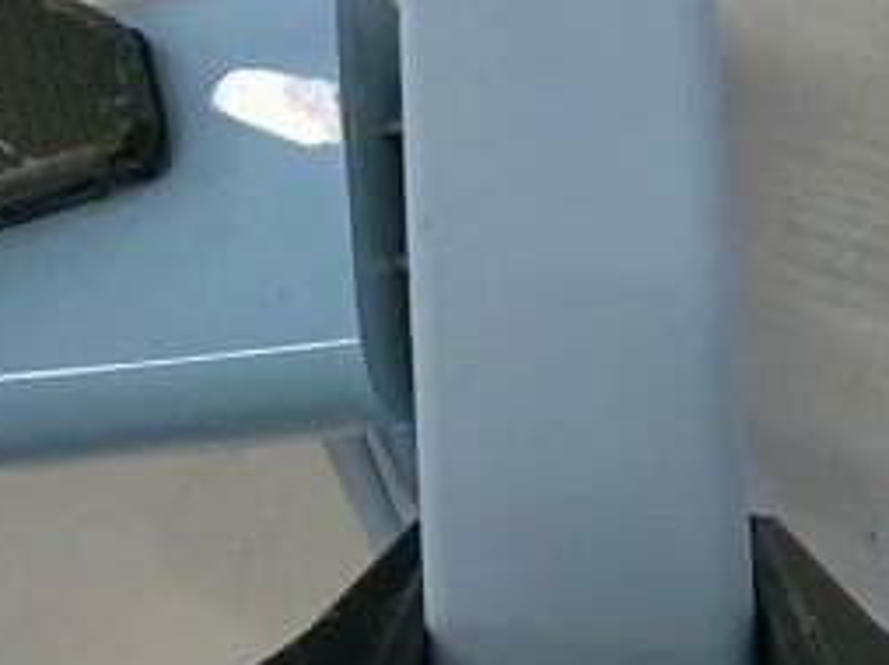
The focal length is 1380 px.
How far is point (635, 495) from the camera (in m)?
0.110
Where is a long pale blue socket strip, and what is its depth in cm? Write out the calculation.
Location: (565, 99)
Endpoints: (412, 285), (730, 267)
Span in pixels = √((730 − 412)² + (285 − 267)²) = 319 px
Actual span ≈ 2.5 cm
Distance = focal length × actual span / span in pixels = 1380 × 2.5 / 319 = 10.8 cm
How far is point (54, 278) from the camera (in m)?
0.117
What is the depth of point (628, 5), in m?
0.109
